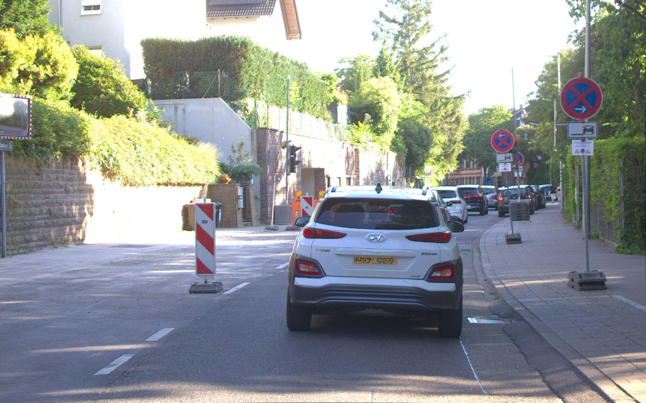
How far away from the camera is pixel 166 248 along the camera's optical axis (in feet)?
91.0

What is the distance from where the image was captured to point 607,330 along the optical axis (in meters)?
11.8

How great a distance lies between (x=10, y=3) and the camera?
35937 mm

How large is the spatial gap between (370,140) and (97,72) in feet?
82.2

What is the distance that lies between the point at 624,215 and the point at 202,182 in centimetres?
1764

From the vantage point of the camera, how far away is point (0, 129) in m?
23.4

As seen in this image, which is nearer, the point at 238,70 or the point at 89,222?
the point at 89,222

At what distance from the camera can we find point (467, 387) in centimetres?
918

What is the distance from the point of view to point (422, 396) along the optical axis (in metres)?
8.60

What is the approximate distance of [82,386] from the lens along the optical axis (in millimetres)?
8869

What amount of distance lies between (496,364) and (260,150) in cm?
3622

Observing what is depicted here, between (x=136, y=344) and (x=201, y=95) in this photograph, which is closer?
(x=136, y=344)

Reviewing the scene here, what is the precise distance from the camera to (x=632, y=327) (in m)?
12.0

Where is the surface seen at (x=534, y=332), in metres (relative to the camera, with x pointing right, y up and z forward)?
(2.27, -1.43, 12.28)

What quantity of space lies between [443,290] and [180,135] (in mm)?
29122

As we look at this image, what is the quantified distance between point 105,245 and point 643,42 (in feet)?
45.9

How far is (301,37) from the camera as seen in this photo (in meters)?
77.9

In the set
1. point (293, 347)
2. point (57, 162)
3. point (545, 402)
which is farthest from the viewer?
point (57, 162)

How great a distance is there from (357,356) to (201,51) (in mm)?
38326

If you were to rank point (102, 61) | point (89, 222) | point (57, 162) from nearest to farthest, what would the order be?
1. point (57, 162)
2. point (89, 222)
3. point (102, 61)

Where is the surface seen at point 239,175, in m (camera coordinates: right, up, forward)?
(-3.12, 0.82, 44.15)

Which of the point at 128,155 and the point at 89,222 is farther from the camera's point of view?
the point at 128,155

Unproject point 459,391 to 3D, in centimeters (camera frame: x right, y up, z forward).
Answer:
(108, -150, 897)
